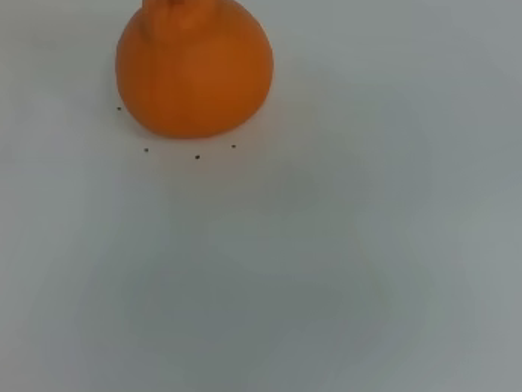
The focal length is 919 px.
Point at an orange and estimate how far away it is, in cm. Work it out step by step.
Pixel: (194, 62)
Edge pixels: (124, 32), (264, 102)
Size in pixels = √((264 - 124)² + (102 - 32)²) = 157 px
Physical size ≈ 8.3 cm
Distance = focal length · physical size / size in pixels = 919 · 8.3 / 157 = 48.6 cm
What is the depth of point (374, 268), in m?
0.455
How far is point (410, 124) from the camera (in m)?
0.524
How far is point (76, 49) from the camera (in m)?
0.575
